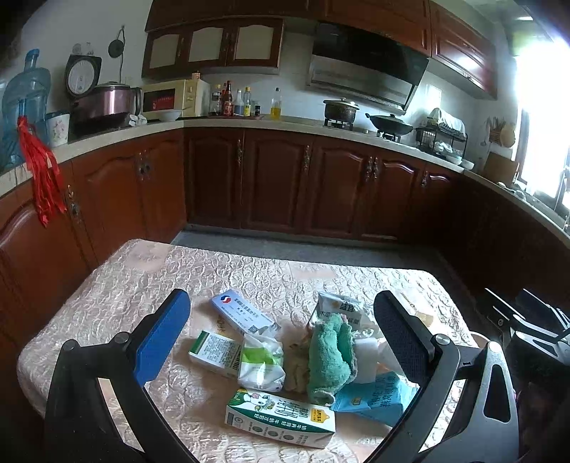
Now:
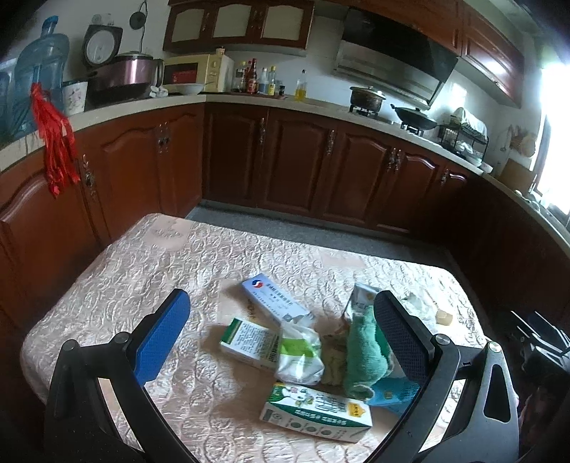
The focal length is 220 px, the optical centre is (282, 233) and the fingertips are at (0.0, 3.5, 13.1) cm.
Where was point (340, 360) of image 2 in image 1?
[304, 368]
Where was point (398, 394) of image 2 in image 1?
[367, 400]
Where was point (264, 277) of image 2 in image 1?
[232, 293]
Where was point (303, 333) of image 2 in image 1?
[264, 343]
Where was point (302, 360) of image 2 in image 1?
[262, 368]
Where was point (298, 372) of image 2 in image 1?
[259, 379]
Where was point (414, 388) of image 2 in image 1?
[388, 392]
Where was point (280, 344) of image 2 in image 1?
[242, 353]
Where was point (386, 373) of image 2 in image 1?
[349, 378]
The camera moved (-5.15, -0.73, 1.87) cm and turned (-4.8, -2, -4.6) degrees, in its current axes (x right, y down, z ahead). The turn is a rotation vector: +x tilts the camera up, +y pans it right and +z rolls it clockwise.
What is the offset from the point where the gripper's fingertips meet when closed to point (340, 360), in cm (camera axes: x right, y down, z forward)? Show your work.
In image 1: (304, 368)
Lens distortion: too large to triangulate
Depth ≈ 24.3 cm
Right of the camera ≈ 7.6 cm
Down from the camera ≈ 16.5 cm
Offset = (right, down, depth) - fingertips = (7.6, 16.5, 24.3) - (0.0, 3.5, 13.1) = (7.6, 13.0, 11.2) cm
Between the fingers? no
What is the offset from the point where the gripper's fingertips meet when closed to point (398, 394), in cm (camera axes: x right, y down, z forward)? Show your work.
In image 1: (367, 400)
Lens distortion: too large to triangulate
Depth ≈ 19.5 cm
Right of the camera ≈ 14.9 cm
Down from the camera ≈ 20.7 cm
Offset = (right, down, depth) - fingertips = (14.9, 20.7, 19.5) - (0.0, 3.5, 13.1) = (14.9, 17.2, 6.4) cm
Between the fingers? no
